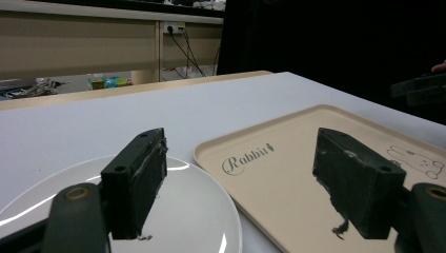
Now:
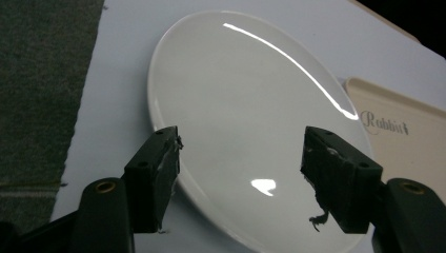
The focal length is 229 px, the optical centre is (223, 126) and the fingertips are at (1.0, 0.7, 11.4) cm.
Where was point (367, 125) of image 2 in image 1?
[231, 170]
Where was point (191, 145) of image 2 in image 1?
out of view
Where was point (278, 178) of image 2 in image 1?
out of view
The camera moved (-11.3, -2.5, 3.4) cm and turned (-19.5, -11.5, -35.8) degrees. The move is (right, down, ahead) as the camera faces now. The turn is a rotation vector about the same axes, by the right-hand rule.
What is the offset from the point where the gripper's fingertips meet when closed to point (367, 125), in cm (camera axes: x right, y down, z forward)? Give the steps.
In image 1: (231, 170)
Lens distortion: small
Corrected for the turn = (231, 170) rotated by (19.5, 11.5, 35.8) degrees = (271, 107)
Parallax in x = 271 - 367 = -96 px
Pixels from centre = 271 - 223 = 48 px
Depth = (focal length * move right - pixels from centre * move ahead) / parallax = (229 * (-11.3) - 48 * 3.4) / (-96) = (-2587.7 - 163.2) / (-96) = -2750.9 / (-96) = 28.7 cm
Right of the camera: about 18.3 cm
Down from the camera: about -0.1 cm
From the fingertips = (right, down, depth) - fingertips = (18.3, -0.1, 28.7) - (1.0, 0.7, 11.4) = (17.3, -0.8, 17.3) cm
Is that point where the fingertips would close? no
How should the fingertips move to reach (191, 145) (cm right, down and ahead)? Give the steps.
In image 1: out of view, so can't triangulate
Estimated depth: about 14.8 cm
Right of the camera = (x - centre x) * depth / focal length = (191 - 223) * 14.8 / 229 = -2.1 cm
Down from the camera = (y - centre y) * depth / focal length = (145 - 126) * 14.8 / 229 = 1.2 cm
From the fingertips = (right, down, depth) - fingertips = (-2.1, 1.2, 14.8) - (1.0, 0.7, 11.4) = (-3.1, 0.5, 3.4) cm
Is that point where the fingertips would close? no
